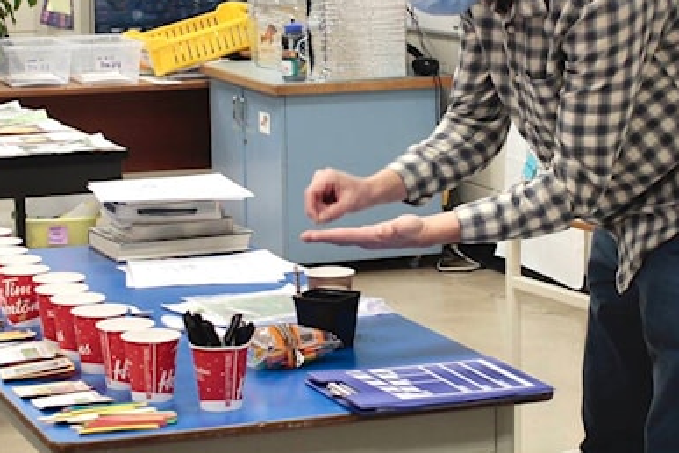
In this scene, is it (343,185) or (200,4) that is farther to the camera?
(200,4)

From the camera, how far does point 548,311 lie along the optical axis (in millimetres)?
6262

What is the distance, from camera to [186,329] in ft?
8.51

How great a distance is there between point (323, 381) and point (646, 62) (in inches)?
26.8

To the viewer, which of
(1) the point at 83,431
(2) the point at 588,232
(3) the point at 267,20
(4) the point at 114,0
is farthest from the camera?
(4) the point at 114,0

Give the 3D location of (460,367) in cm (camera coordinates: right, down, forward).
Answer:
(18, 21, 278)

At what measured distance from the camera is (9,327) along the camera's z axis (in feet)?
9.92

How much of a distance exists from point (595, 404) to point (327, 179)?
0.65m

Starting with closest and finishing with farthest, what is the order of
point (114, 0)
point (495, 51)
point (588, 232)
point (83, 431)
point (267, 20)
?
point (83, 431) → point (495, 51) → point (588, 232) → point (267, 20) → point (114, 0)

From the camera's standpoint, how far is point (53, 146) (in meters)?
5.20

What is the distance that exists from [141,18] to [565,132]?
6128 millimetres

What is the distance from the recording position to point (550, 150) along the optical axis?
9.50 ft

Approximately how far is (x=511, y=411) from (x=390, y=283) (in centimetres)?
403

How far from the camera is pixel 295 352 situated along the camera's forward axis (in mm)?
2803

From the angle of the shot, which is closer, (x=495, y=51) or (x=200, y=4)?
(x=495, y=51)

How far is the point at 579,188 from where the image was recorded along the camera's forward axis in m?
2.67

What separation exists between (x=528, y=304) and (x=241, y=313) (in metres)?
3.64

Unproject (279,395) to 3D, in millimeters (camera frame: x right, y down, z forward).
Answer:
(-87, 244, 2633)

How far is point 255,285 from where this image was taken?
3279 mm

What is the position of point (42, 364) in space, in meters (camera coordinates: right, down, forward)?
(-0.45, 0.21, 2.74)

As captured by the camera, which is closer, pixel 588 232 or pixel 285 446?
pixel 285 446

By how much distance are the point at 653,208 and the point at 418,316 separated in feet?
11.2

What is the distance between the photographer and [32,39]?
23.2 ft
